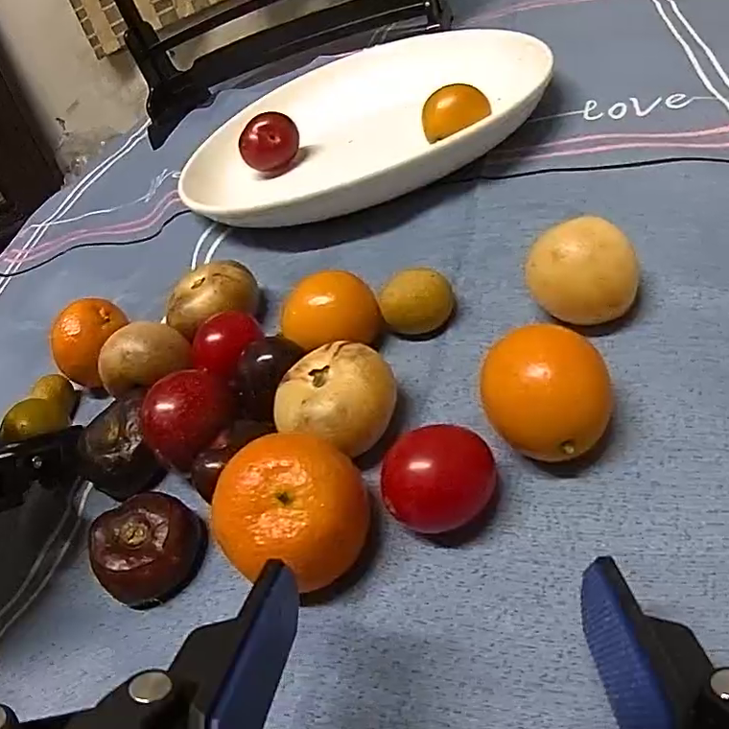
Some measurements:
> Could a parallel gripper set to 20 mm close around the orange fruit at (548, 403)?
Nope
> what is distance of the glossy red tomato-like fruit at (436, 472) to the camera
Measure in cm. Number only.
15.3
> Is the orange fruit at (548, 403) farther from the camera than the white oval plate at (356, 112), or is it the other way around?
white oval plate
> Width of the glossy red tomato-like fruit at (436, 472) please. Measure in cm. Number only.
3.1
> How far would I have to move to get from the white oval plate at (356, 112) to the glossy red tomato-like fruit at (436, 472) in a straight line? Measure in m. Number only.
0.348
